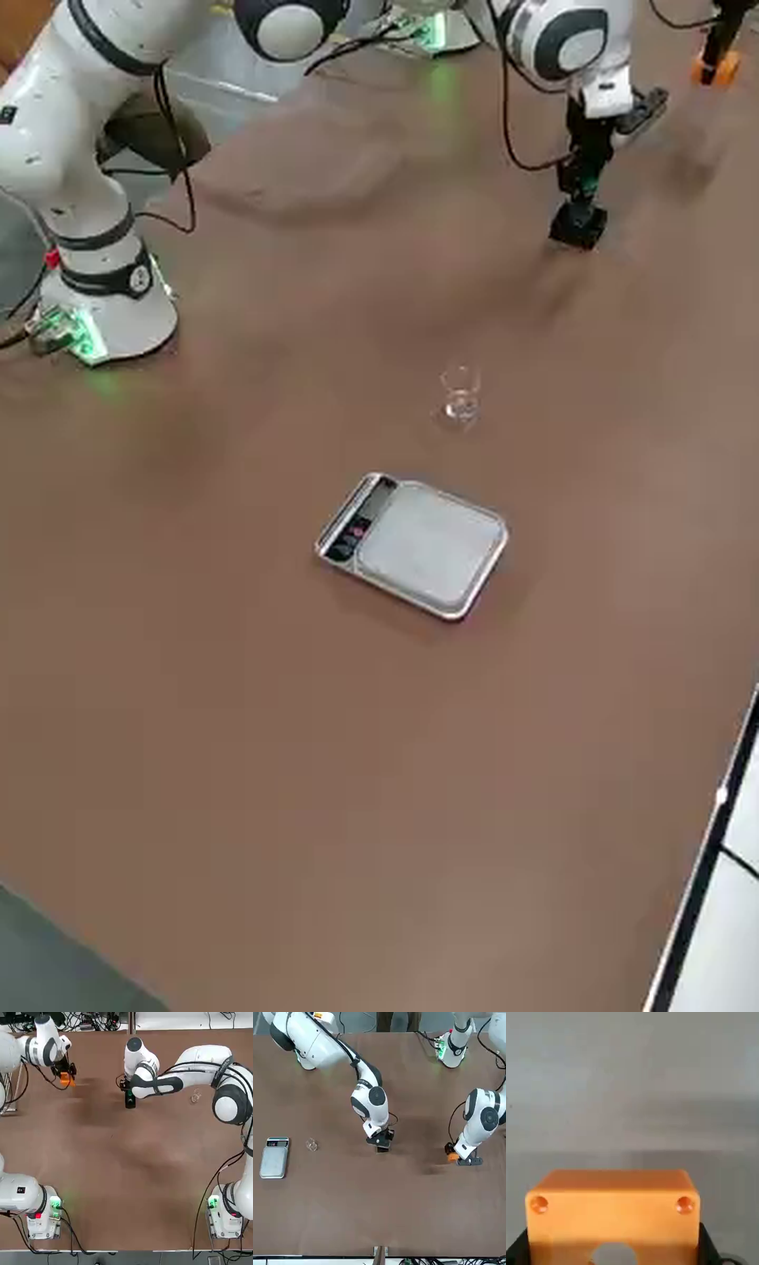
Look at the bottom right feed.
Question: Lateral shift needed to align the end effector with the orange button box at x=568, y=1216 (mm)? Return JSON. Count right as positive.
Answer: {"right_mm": -19}

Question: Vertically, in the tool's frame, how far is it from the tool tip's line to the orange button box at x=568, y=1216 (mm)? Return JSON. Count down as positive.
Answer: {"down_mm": -22}

